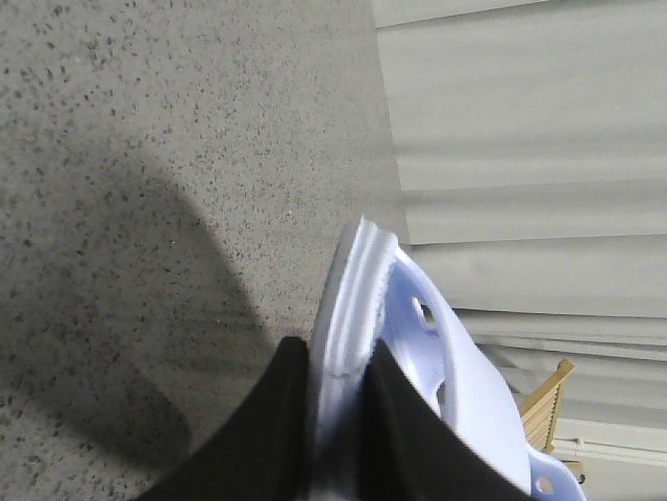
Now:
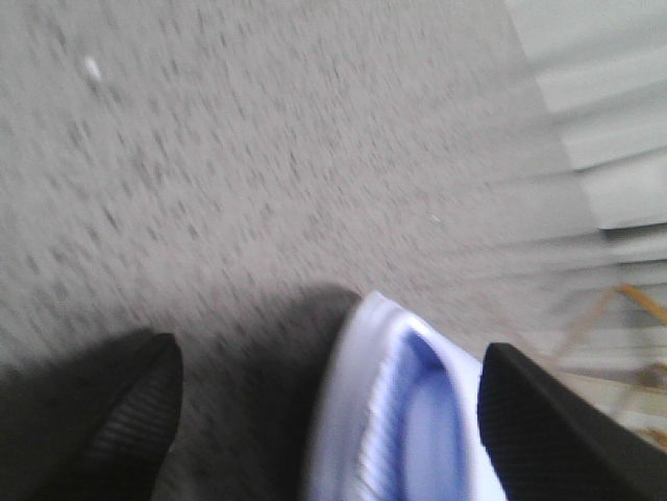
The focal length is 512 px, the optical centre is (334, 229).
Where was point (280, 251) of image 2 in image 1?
[168, 159]
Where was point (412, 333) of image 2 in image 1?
moved
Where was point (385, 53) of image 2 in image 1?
[281, 69]
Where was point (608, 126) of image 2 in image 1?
[441, 214]
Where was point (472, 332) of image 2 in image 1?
[296, 314]
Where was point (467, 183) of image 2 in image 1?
[321, 199]
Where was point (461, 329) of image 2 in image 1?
[288, 305]
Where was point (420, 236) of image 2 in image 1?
[274, 216]
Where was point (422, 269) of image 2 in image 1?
[269, 241]
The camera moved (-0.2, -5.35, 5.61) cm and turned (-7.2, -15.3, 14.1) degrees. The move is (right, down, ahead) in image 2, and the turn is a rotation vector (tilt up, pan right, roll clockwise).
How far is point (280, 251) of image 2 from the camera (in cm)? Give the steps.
In image 1: (168, 159)
Lens distortion: small
Without the rotation = (168, 159) rotated by (7.2, 15.3, -14.1) degrees = (288, 123)
Parallax in y = 123 − 251 = -128 px
Pixels from centre = 123 − 229 = -106 px
Depth = (focal length × move down − pixels from centre × move ahead) / parallax = (512 × (-5.35) − (-106) × 5.61) / (-128) = (-2739.2 − (-594.66)) / (-128) = -2144.54 / (-128) = 16.8 cm
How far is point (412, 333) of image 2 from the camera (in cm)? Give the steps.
In image 1: it moved, so can't triangulate
Depth by eye ≈ 15.8 cm
